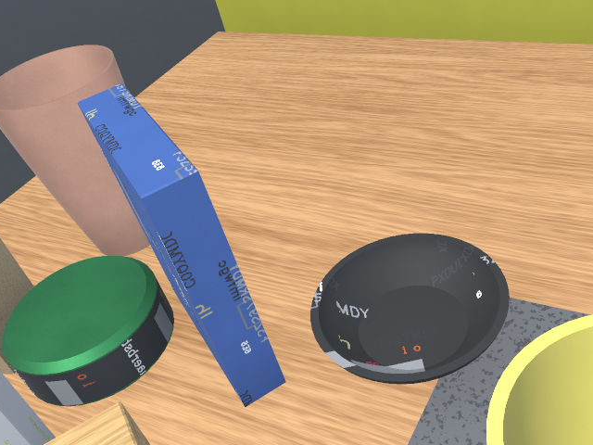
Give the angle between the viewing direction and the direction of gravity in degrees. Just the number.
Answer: 53
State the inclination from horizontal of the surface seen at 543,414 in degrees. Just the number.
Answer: 84
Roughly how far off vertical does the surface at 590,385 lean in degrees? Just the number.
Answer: 6
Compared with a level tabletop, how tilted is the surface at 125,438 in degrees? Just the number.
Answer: 1
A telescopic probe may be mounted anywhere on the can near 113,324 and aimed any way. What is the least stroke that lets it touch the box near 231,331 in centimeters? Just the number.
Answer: 0.6
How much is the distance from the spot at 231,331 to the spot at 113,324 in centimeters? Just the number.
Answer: 8.0
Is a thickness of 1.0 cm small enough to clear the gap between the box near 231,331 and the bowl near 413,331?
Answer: Yes.
